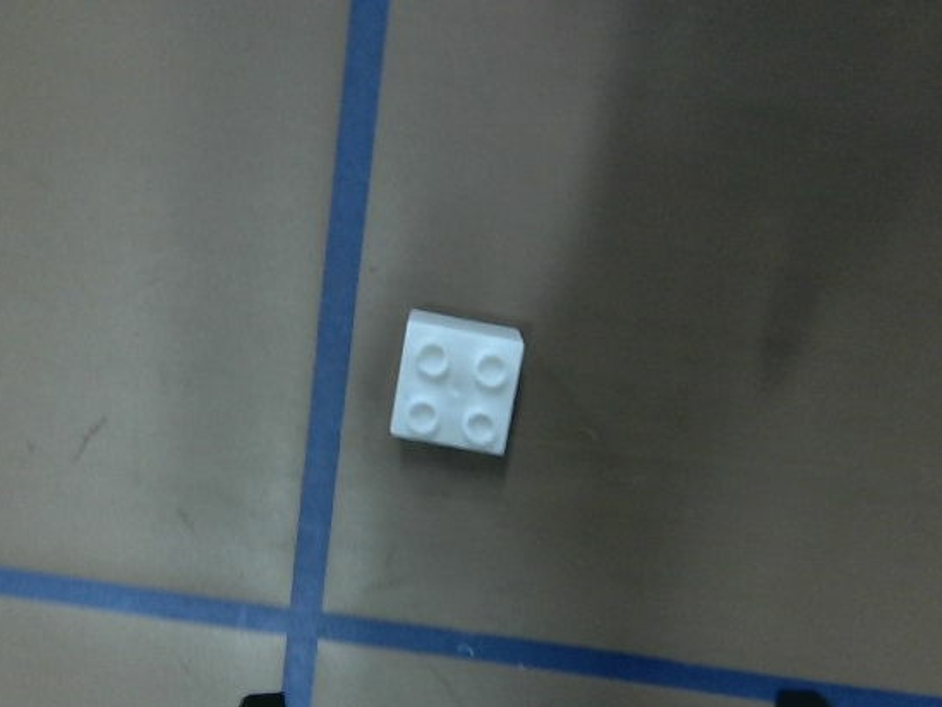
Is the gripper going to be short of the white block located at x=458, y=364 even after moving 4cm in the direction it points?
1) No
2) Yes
2)
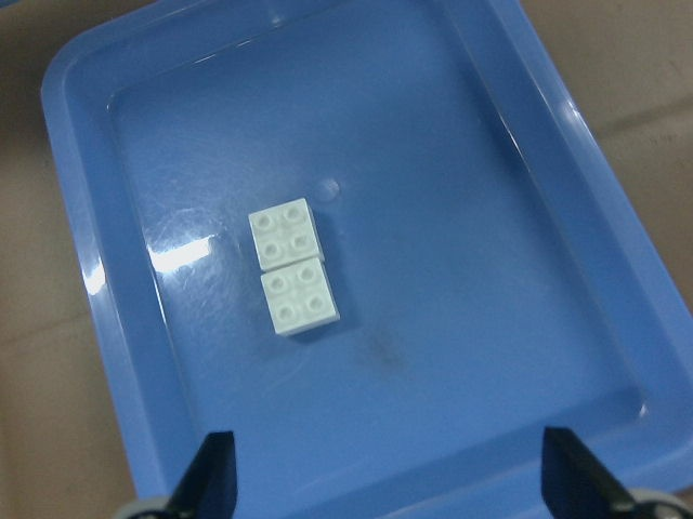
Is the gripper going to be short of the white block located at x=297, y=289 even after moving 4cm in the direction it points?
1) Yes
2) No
1)
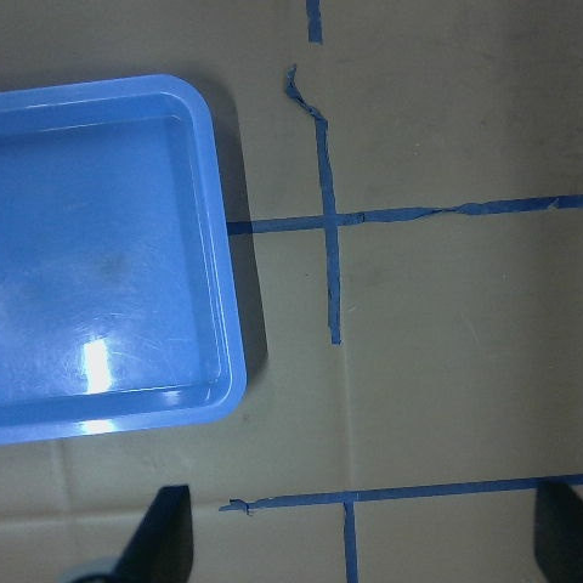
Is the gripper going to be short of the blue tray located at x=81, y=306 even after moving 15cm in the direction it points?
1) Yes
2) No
1)
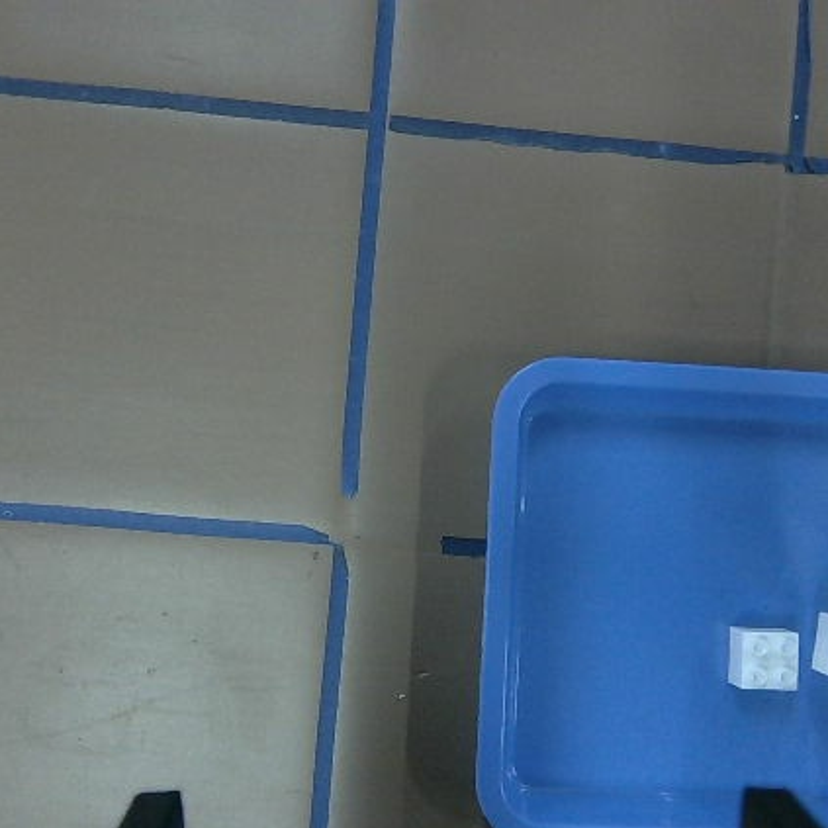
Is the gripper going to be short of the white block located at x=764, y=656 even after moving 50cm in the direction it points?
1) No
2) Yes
1)
